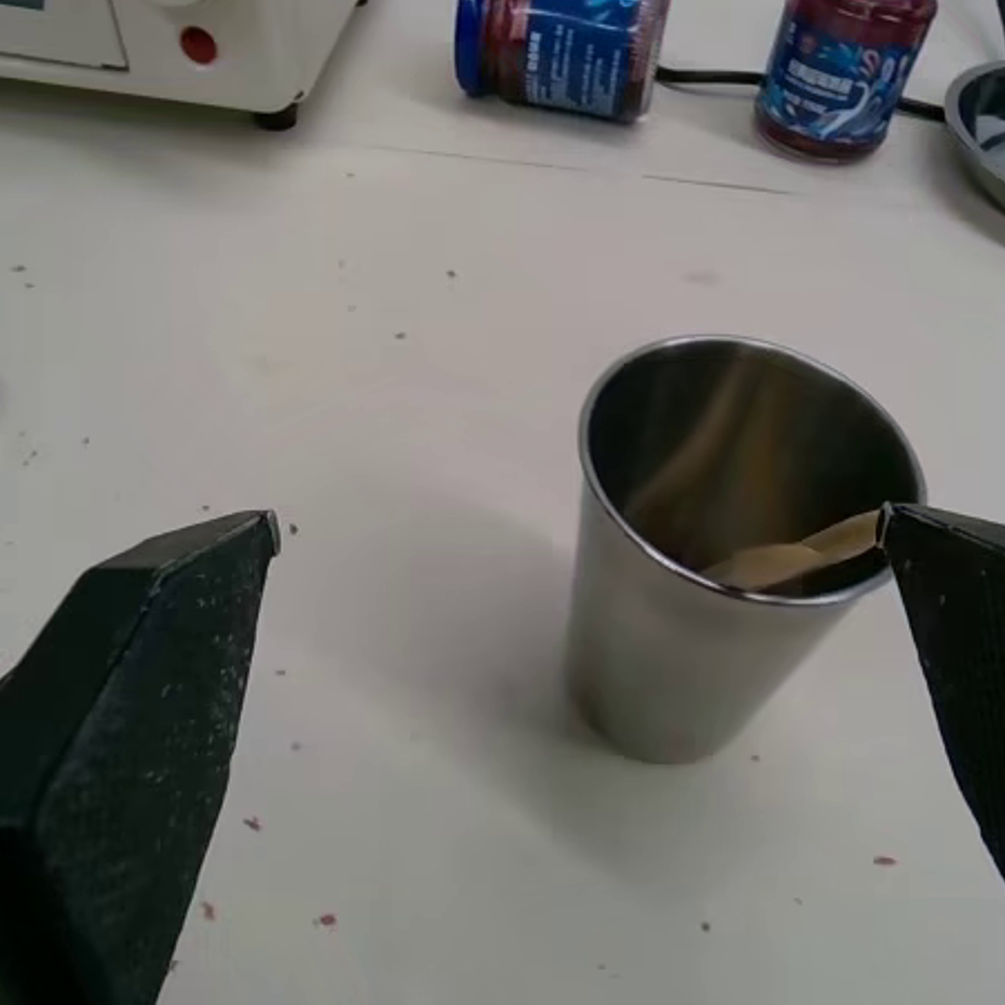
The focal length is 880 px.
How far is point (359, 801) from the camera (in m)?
0.201
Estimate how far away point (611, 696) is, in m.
0.194
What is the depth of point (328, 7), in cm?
35.2
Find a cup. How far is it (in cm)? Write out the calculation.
Location: (723, 446)
Endpoints: (569, 659), (842, 374)
Size in pixels = √((842 - 569)² + (659 - 374)²) = 395 px
Actual size ≈ 8.7 cm
Depth = focal length × actual size / size in pixels = 880 × 8.7 / 395 = 19.4 cm
